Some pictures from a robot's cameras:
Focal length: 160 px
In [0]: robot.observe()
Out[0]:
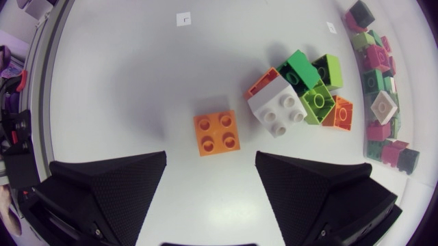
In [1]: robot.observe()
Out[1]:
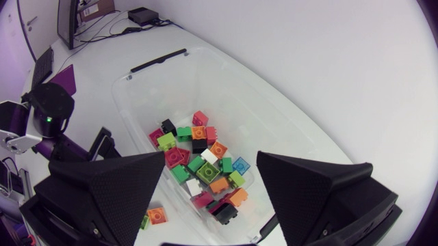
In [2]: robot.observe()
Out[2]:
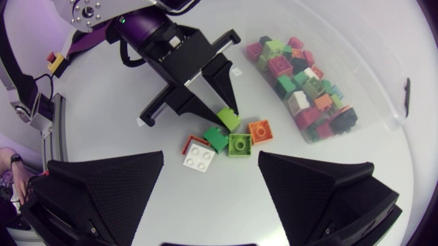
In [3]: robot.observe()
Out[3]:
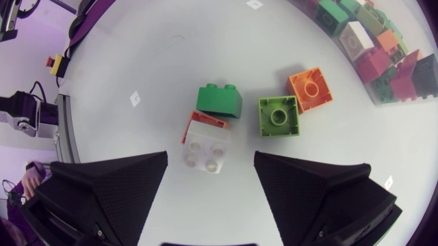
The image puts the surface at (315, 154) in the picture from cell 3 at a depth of 5 inches.
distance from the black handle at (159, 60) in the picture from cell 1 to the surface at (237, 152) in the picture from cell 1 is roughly 10 inches
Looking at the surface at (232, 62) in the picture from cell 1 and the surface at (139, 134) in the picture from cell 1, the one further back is the surface at (232, 62) in the picture from cell 1.
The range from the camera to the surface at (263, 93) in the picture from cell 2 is 11 inches.
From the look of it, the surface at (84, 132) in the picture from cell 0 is 5 inches from the camera.
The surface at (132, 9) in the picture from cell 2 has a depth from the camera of 4 inches.
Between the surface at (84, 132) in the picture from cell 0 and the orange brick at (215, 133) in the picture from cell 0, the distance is 6 inches.
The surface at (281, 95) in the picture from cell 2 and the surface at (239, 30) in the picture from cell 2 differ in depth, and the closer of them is the surface at (281, 95) in the picture from cell 2.
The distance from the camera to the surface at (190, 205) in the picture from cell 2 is 8 inches.
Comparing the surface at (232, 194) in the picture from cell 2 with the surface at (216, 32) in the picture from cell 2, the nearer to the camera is the surface at (232, 194) in the picture from cell 2.
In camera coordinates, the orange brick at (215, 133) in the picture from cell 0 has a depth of 5 inches.
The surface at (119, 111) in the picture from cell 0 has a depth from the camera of 5 inches.
